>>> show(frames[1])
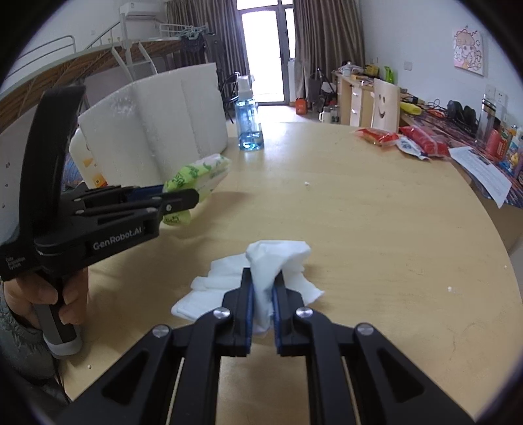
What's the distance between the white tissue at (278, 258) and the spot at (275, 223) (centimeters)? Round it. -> Approx. 9 cm
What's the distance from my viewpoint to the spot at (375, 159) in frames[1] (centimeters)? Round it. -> Approx. 28 cm
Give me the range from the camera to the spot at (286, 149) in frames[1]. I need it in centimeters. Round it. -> Approx. 32 cm
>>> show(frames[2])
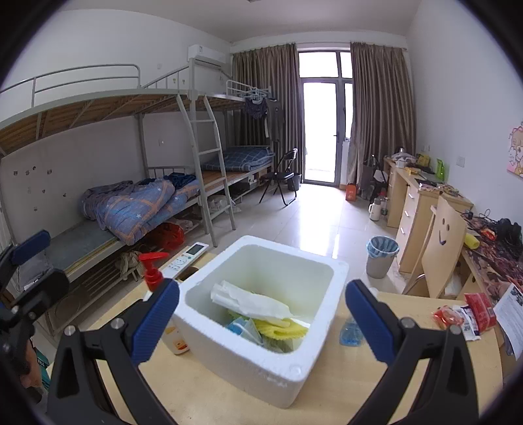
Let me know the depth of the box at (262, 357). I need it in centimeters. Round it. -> Approx. 14 cm
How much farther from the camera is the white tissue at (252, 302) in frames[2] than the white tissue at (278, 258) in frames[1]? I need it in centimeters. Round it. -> 13 cm
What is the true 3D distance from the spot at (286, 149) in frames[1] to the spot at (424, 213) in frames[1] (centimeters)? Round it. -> Approx. 23 cm
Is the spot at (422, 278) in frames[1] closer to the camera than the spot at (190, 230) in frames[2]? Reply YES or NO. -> YES
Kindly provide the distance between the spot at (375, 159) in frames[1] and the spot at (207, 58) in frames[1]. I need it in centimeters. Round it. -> Approx. 334 cm
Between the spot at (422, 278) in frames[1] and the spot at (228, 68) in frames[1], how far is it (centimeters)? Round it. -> Approx. 380 cm
